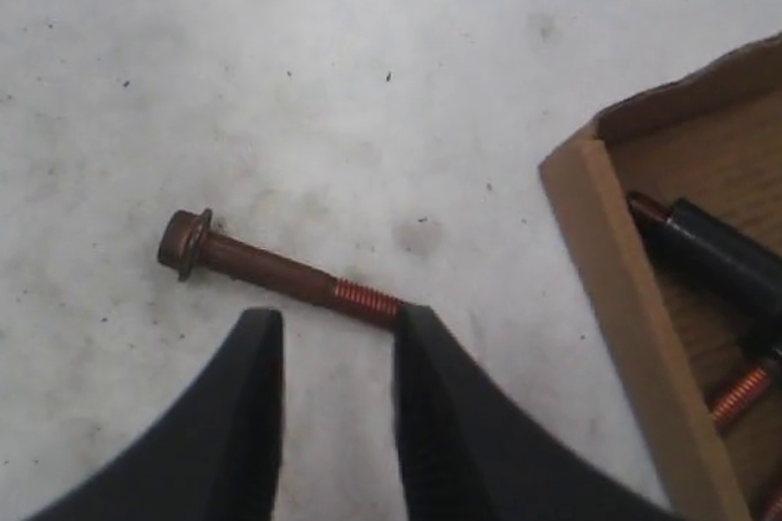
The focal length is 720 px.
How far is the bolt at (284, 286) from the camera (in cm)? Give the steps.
True size ≈ 5.7 cm
Opposite edges: (166, 231), (355, 320)
Apparent size = √((355 - 166)² + (320 - 231)²) = 209 px
Distance = focal length · true size / apparent size = 720 · 5.7 / 209 = 19.6 cm
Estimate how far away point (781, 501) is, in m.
0.19
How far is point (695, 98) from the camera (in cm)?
19.6
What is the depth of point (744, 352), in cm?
19.9
